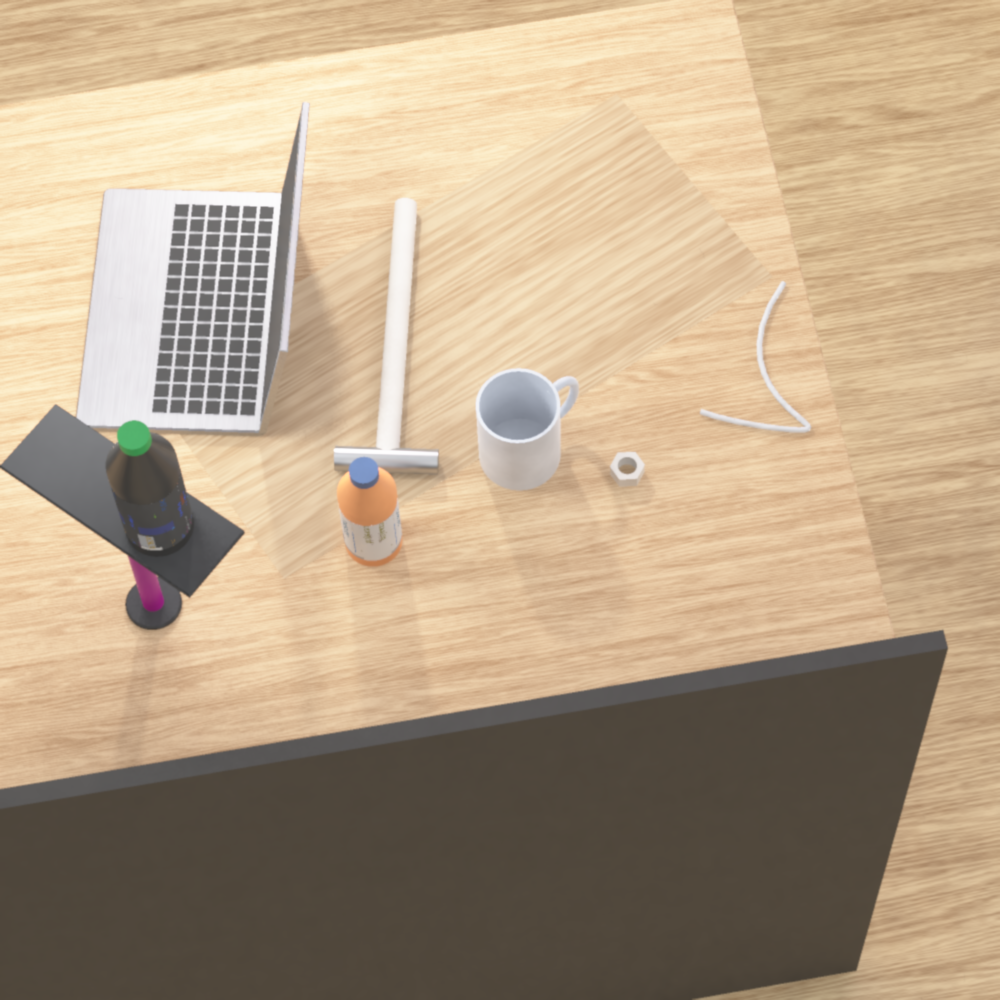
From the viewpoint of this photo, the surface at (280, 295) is 3.08 metres away.
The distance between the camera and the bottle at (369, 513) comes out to 2.99 metres.
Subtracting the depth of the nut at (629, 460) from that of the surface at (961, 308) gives 1.05 metres.
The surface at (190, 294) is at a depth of 3.23 metres.
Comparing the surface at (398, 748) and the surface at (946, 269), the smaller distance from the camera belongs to the surface at (398, 748).
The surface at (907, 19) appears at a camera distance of 4.40 metres.
